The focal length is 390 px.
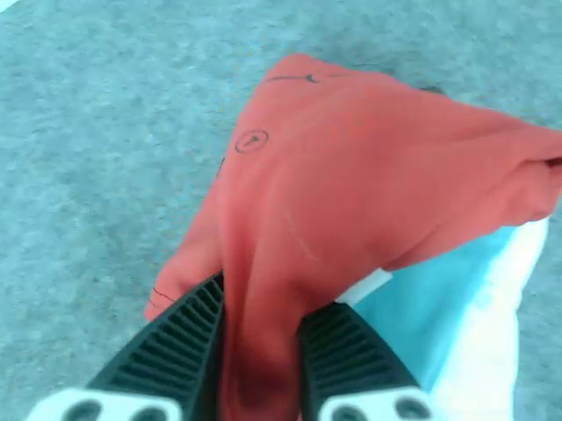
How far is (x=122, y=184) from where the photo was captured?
0.294m

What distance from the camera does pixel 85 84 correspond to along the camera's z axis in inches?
12.49

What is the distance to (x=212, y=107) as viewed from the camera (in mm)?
306

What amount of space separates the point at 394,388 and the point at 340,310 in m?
0.029

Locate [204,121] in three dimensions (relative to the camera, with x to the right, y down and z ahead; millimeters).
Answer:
(-66, -69, 304)

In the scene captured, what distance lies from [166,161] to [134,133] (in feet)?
0.115

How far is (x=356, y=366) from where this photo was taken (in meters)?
0.089

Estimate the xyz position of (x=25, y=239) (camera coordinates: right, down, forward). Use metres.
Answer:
(-0.192, 0.021, 0.289)

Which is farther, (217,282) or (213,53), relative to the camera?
(213,53)

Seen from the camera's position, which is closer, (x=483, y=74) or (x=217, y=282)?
(x=217, y=282)

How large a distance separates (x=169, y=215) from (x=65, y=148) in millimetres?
100

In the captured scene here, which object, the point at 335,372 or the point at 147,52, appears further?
the point at 147,52

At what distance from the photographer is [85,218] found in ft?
0.950

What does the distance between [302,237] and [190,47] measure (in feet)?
0.882

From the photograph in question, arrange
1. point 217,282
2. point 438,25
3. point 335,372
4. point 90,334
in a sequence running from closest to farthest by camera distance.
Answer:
point 335,372, point 217,282, point 90,334, point 438,25

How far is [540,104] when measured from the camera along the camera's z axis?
283 millimetres

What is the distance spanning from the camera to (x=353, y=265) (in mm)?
106

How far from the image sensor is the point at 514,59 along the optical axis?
0.293m

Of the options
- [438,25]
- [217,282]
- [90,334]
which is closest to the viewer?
[217,282]

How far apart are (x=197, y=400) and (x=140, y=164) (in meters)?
0.247

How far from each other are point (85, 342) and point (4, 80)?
226mm

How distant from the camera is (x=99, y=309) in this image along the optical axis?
273 mm

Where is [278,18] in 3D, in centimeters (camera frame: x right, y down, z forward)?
(-0.9, -15.3, 31.6)
